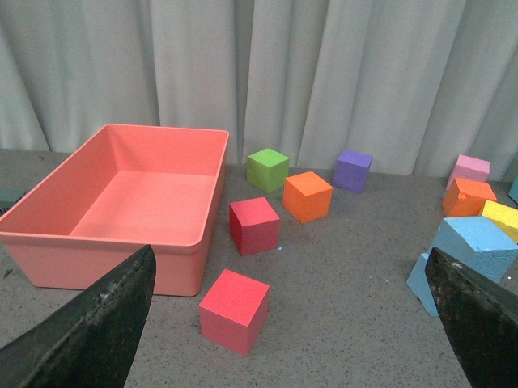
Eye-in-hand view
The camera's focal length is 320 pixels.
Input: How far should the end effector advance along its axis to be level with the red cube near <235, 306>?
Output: 0.167 meters
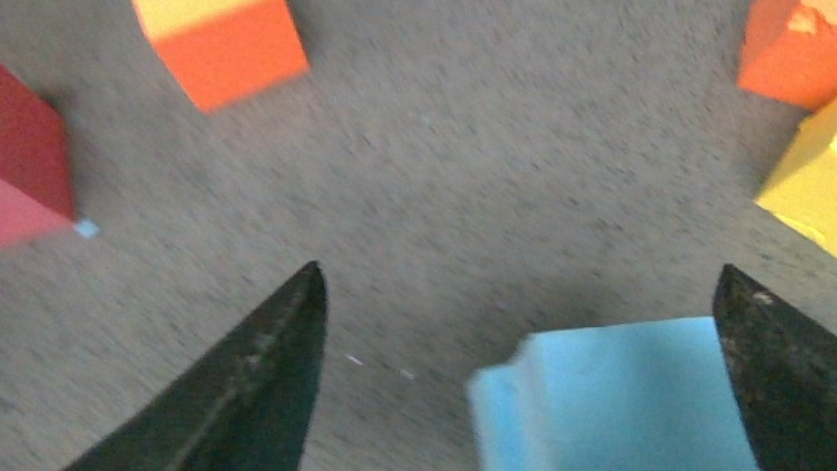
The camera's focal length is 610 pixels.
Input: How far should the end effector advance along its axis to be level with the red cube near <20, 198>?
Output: 0.129 meters
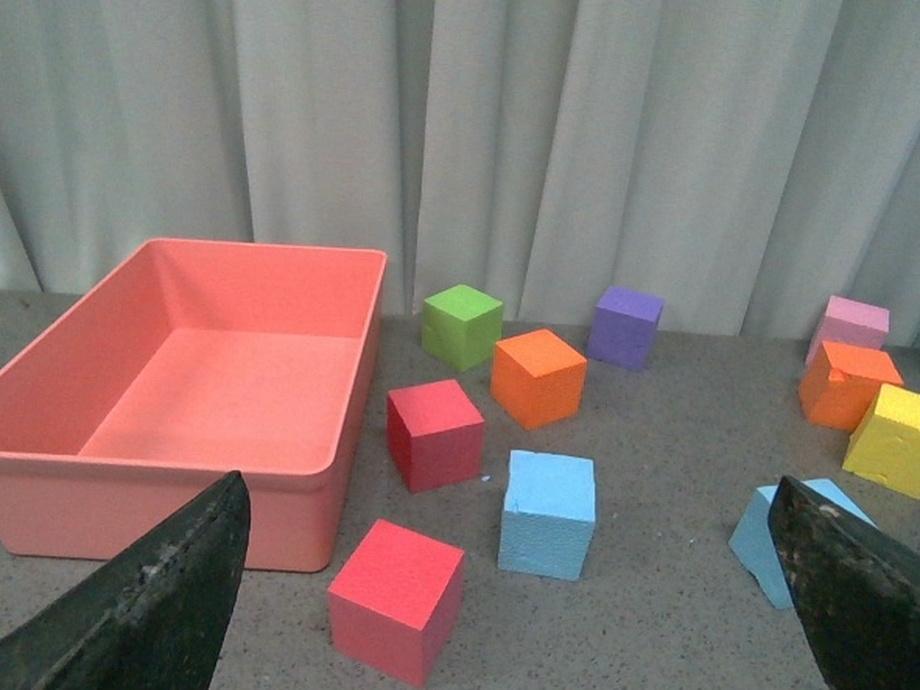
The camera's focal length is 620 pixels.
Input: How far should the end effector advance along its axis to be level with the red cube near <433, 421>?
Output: 0.319 meters
